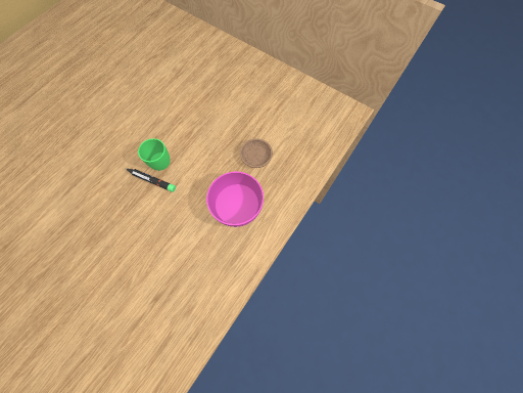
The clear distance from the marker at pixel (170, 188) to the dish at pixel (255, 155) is 7in.
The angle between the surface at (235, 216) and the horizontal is 0 deg.
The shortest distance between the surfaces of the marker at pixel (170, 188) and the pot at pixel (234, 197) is 4in.
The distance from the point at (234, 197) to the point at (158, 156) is 9in.
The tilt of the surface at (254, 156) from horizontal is 0 deg.
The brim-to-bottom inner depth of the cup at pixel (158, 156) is 2in.
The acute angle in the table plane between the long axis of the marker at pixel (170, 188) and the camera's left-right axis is 23 deg.
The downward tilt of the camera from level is 69 deg.
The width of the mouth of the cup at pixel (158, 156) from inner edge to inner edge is 2in.
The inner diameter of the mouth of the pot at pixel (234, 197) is 5in.
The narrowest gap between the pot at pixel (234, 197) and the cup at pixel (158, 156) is 5in.
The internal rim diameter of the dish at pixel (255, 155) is 3in.
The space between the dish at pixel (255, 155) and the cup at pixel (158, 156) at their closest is 7in.
